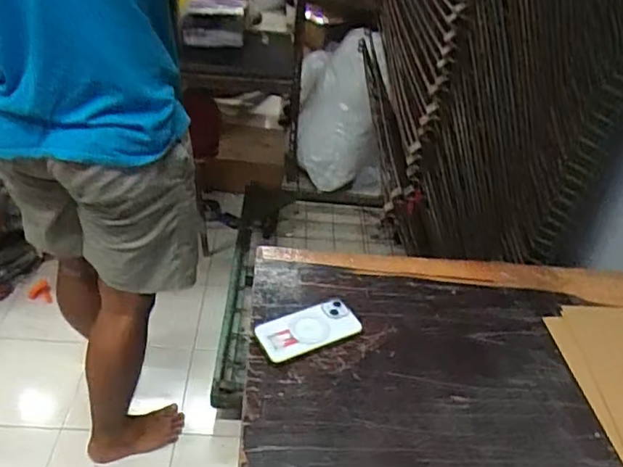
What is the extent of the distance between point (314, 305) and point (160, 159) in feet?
1.33

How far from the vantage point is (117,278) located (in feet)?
4.00

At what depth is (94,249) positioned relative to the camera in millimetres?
1181

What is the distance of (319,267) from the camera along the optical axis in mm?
967

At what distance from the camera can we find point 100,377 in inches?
55.27

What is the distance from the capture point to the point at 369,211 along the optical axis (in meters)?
2.42

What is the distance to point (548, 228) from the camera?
1200mm

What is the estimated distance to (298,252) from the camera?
40.27 inches

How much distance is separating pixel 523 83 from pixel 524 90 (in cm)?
1.4

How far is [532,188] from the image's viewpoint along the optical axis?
1.15 m

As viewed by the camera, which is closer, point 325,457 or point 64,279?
point 325,457

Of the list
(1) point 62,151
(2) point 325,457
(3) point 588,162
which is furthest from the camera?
(3) point 588,162

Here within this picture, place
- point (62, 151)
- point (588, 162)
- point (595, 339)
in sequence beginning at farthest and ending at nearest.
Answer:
point (588, 162) > point (62, 151) > point (595, 339)

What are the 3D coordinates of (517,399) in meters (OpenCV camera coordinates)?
(0.279, 0.225, 0.783)

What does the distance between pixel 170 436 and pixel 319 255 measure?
33.72 inches

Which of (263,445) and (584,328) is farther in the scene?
(584,328)

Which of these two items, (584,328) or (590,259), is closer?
(584,328)

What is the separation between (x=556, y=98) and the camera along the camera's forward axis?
40.14 inches

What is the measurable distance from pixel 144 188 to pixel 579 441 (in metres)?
0.79

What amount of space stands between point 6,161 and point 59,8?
0.33 meters

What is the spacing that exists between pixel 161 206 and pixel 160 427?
0.74 m

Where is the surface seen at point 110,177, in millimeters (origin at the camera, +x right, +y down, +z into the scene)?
(-351, -98, 1006)

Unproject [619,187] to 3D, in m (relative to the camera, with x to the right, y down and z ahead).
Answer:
(0.605, -0.090, 1.133)
